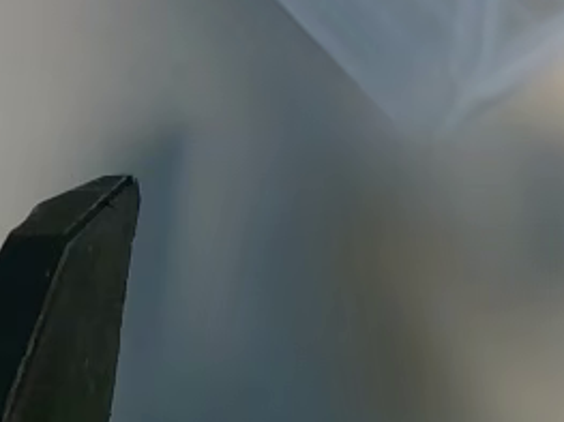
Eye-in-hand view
how far between the surface at (241, 56) and the surface at (95, 337)
[centimeters] Format: JSON
Answer:
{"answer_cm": 8.6}
Estimate depth: the surface at (279, 324). [centimeters] Format: JSON
Answer:
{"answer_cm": 16.2}
More than 20 centimetres between the camera and the surface at (31, 249)? Format: JSON
Answer:
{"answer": false}
Distance to the surface at (264, 367) exceeds distance to the surface at (95, 337) by how much? [centimeters] Format: JSON
Answer:
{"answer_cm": 5.0}
What is the true 3D distance from the surface at (31, 249) to the surface at (264, 367)? [centimeters] Format: JSON
Answer:
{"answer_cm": 6.8}
Is the surface at (241, 56) out past 10 centimetres from the camera? Format: JSON
Answer:
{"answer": true}
The surface at (357, 82) and the surface at (67, 240): which one is nearer to the camera? Format: JSON
Answer:
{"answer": "surface at (67, 240)"}
